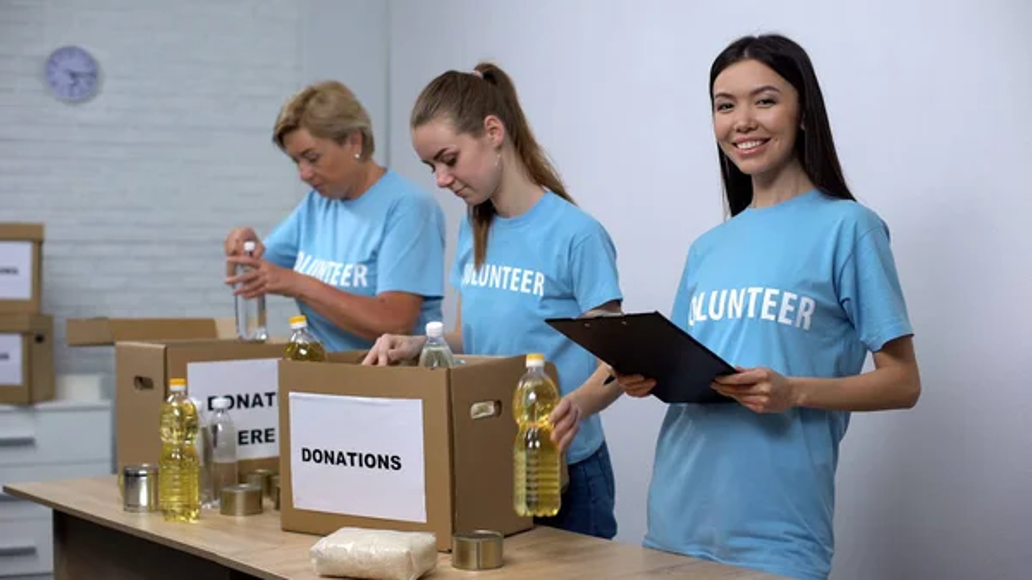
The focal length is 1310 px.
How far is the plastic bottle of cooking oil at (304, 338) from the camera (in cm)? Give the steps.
Edge pixels: (304, 315), (304, 361)
Real size ≈ 8.8 cm
Size in pixels = 361 − 315 = 46 px
Distance from the camera = focal length × real size ÷ size in pixels = 1310 × 8.8 ÷ 46 = 250.6 cm
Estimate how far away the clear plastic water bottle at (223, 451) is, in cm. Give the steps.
Edge pixels: (216, 397), (218, 504)
Real size ≈ 21.7 cm
Size in pixels = √((218 − 216)² + (504 − 397)²) = 107 px
Distance from the camera = focal length × real size ÷ size in pixels = 1310 × 21.7 ÷ 107 = 265.7 cm
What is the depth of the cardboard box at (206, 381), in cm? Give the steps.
Edge pixels: (115, 405), (278, 405)
Real size ≈ 34.3 cm
Size in pixels = 278 − 115 = 163 px
Distance from the camera = focal length × real size ÷ size in pixels = 1310 × 34.3 ÷ 163 = 275.7 cm
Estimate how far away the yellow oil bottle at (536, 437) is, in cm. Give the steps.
Edge pixels: (540, 354), (539, 517)
Real size ≈ 27.1 cm
Size in pixels = √((540 − 539)² + (517 − 354)²) = 163 px
Distance from the camera = focal length × real size ÷ size in pixels = 1310 × 27.1 ÷ 163 = 217.8 cm
